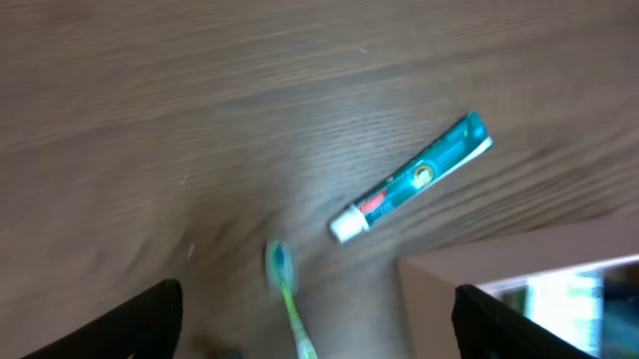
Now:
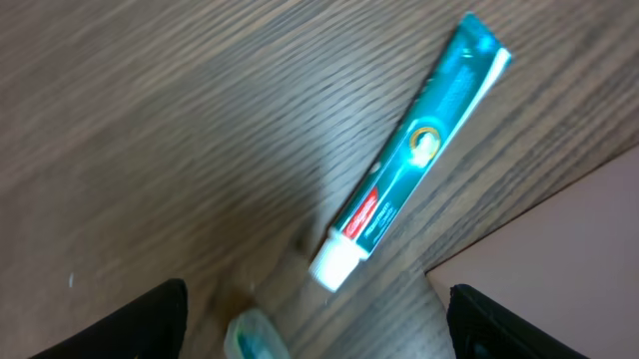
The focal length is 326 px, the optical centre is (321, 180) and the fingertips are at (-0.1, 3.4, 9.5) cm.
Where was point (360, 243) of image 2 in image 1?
[367, 219]
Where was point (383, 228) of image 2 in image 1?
[383, 215]
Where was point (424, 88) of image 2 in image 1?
[434, 144]
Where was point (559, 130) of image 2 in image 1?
[508, 200]
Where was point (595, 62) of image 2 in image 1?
[543, 166]
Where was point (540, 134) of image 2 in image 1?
[495, 198]
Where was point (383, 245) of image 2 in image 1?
[376, 229]
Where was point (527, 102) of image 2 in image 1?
[494, 175]
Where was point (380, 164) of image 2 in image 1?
[393, 178]
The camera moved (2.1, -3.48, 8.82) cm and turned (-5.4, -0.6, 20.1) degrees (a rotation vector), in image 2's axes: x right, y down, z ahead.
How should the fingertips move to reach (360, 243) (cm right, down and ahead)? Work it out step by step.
Match in image 1: (367, 219)
Lens distortion: small
With the camera's turn undone = (367, 219) rotated by (5.4, 0.6, -20.1) degrees = (375, 170)
Parallax in y = 170 - 243 = -73 px
Pixels from centre = 170 - 180 = -10 px
Depth = (focal length * move down - pixels from centre * move ahead) / parallax = (326 * (-3.48) - (-10) * 8.82) / (-73) = (-1134.48 - (-88.2)) / (-73) = -1046.28 / (-73) = 14.3 cm
Right of the camera = (x - centre x) * depth / focal length = (360 - 321) * 14.3 / 326 = 1.7 cm
Down from the camera = (y - centre y) * depth / focal length = (243 - 180) * 14.3 / 326 = 2.8 cm
From the fingertips = (right, down, depth) - fingertips = (1.7, 2.8, 14.3) - (-0.1, 3.4, 9.5) = (1.8, -0.6, 4.8) cm
Between the fingers? no
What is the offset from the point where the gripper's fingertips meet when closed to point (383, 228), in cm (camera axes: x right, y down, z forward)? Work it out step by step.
Match in image 1: (383, 215)
Lens distortion: small
With the camera's turn undone = (383, 215) rotated by (5.4, 0.6, -20.1) degrees = (389, 161)
Parallax in y = 161 - 228 = -67 px
Pixels from centre = 161 - 180 = -19 px
Depth = (focal length * move down - pixels from centre * move ahead) / parallax = (326 * (-3.48) - (-19) * 8.82) / (-67) = (-1134.48 - (-167.58)) / (-67) = -966.9 / (-67) = 14.4 cm
Right of the camera = (x - centre x) * depth / focal length = (383 - 321) * 14.4 / 326 = 2.7 cm
Down from the camera = (y - centre y) * depth / focal length = (228 - 180) * 14.4 / 326 = 2.1 cm
From the fingertips = (right, down, depth) - fingertips = (2.7, 2.1, 14.4) - (-0.1, 3.4, 9.5) = (2.8, -1.3, 4.9) cm
Between the fingers? no
